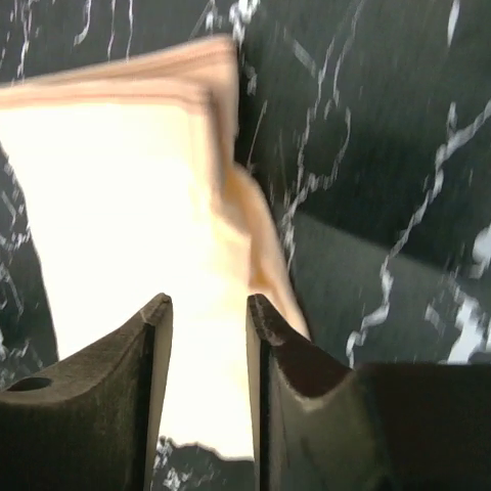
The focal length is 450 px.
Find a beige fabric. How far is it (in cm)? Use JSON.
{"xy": [148, 217], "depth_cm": 21.3}
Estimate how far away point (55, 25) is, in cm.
21.1
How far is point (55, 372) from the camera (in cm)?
8.1
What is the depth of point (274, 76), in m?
0.167
